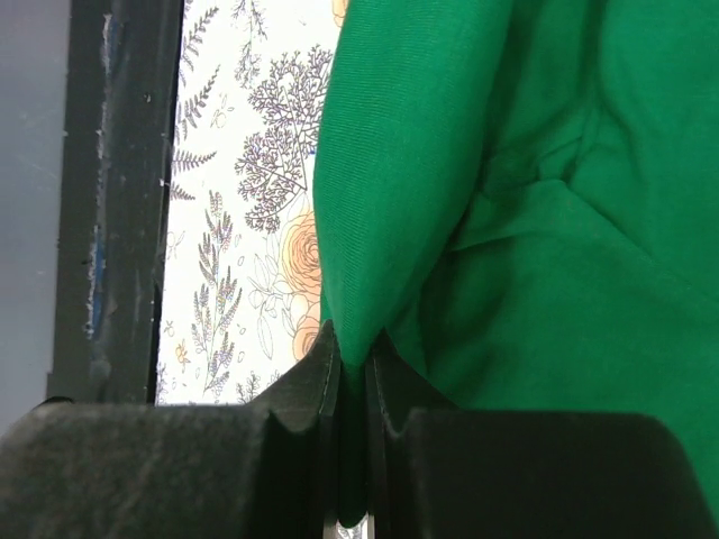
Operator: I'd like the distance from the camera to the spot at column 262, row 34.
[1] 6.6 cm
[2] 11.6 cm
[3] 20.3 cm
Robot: 3
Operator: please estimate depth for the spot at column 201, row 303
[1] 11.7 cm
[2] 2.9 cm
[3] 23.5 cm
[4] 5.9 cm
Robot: 3
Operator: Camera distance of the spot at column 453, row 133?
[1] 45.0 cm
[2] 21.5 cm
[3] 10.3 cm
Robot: 3
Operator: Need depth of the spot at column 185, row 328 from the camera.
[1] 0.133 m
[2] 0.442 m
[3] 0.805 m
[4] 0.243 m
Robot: 4
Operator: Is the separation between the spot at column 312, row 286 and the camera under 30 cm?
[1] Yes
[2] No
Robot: 1
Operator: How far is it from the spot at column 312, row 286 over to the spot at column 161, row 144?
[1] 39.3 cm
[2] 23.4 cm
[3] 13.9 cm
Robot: 3
